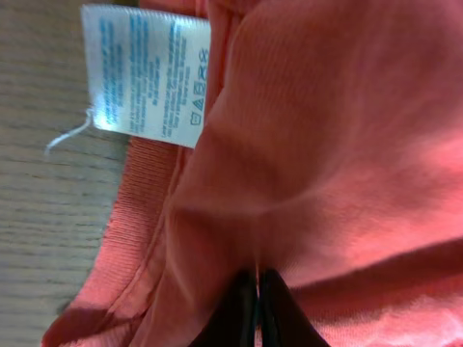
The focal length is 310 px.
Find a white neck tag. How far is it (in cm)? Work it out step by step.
Position in the image: (147, 44)
Endpoints: (88, 71), (206, 80)
Apparent size = sqrt((206 - 88)**2 + (80 - 71)**2) = 118 px
Physical size ~ 3.1 cm
Distance from the camera = focal length * physical size / apparent size = 310 * 3.1 / 118 = 8.1 cm
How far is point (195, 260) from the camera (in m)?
0.092
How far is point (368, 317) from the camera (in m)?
0.118
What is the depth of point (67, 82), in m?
0.085
